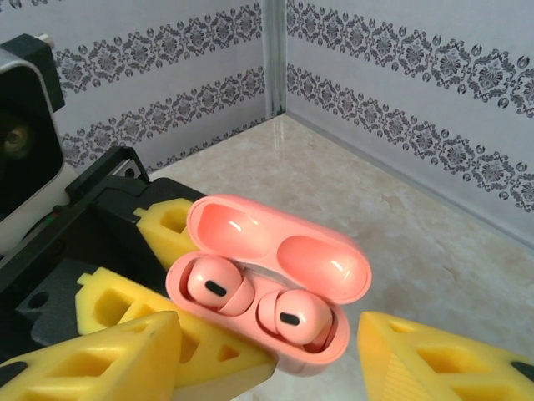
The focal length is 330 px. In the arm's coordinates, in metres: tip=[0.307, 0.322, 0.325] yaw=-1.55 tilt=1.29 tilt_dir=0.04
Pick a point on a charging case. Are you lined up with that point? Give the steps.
Charging case: at (321, 351)
Where the gripper would land, going straight down: (269, 331)
Gap right in the image ≈ 0.015 m
Gap up in the image ≈ -0.002 m
Image right, in the arm's axes = (cos(yaw), sin(yaw)) = (cos(-1.55), sin(-1.55)) = (0.021, -1.000)
Image up, in the arm's axes = (-sin(yaw), cos(yaw)) = (1.000, 0.021)
Move = gap right · image right + gap up · image up = 0.015 · (0.021, -1.000) + (-0.002) · (1.000, 0.021) = (-0.002, -0.015) m
Goal = tip + move = (0.307, 0.322) + (-0.002, -0.015) = (0.305, 0.307) m
Length of the move = √((-0.002)² + (-0.015)²) = 0.015 m
Lined up (within 0.02 m)? 0.015 < 0.02, so yes
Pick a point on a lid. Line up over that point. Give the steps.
Lid: at (279, 242)
Where the gripper would land, going straight down: (269, 331)
Gap right in the image ≈ 0.003 m
Gap up in the image ≈ 0.022 m
Image right, in the arm's axes = (cos(yaw), sin(yaw)) = (cos(-1.55), sin(-1.55)) = (0.021, -1.000)
Image up, in the arm's axes = (-sin(yaw), cos(yaw)) = (1.000, 0.021)
Move = gap right · image right + gap up · image up = 0.003 · (0.021, -1.000) + 0.022 · (1.000, 0.021) = (0.022, -0.003) m
Goal = tip + move = (0.307, 0.322) + (0.022, -0.003) = (0.329, 0.319) m
Length of the move = √(0.022² + (-0.003)²) = 0.022 m
Lined up before the move (within 0.02 m)? 0.022 ≥ 0.02, so no
